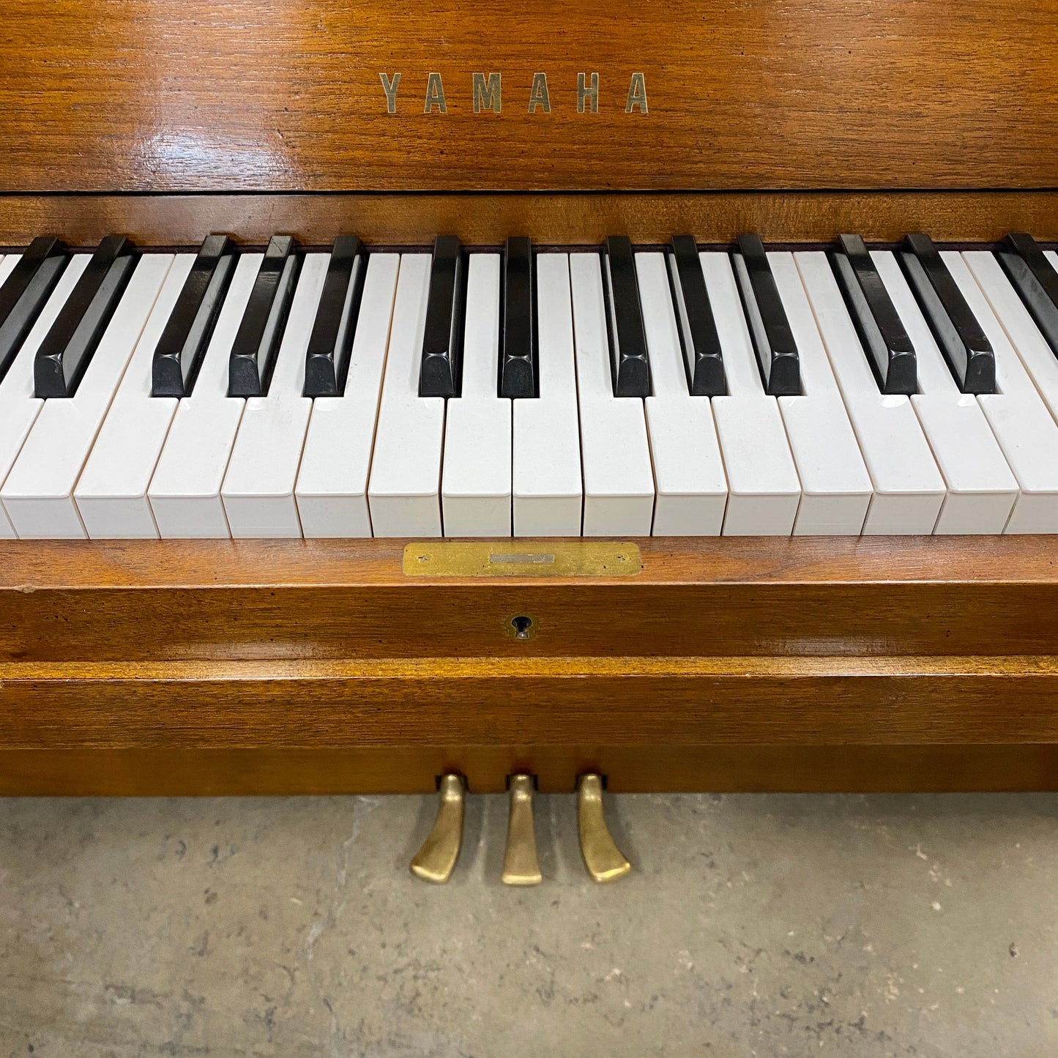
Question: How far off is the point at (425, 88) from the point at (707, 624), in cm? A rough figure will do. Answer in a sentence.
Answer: A string stretched from the point at (707, 624) to the point at (425, 88) would measure 24 centimeters.

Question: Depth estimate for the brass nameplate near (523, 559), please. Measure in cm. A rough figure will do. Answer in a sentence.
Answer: The z-distance from the camera to the brass nameplate near (523, 559) is 54 centimeters.

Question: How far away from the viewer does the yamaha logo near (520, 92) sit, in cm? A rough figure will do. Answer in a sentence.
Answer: Measured from the camera, the yamaha logo near (520, 92) is 59 centimeters away.

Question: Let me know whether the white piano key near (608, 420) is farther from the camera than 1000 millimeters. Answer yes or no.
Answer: no

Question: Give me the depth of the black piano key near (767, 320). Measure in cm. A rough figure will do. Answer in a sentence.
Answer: The estimated depth of the black piano key near (767, 320) from the camera is 57 centimeters.

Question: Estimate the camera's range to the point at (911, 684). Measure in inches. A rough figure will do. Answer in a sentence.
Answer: The range from the camera to the point at (911, 684) is 23 inches.

